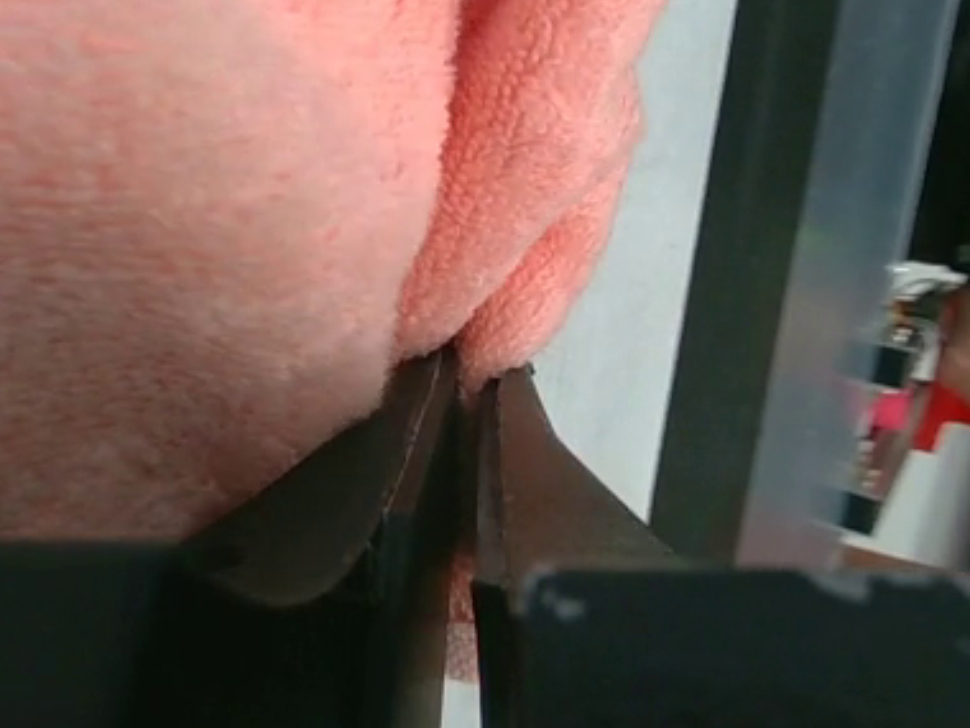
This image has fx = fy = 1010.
Q: Should the end effector go left or right so it's aligned with the towel @ (x=72, y=67)?
A: Left.
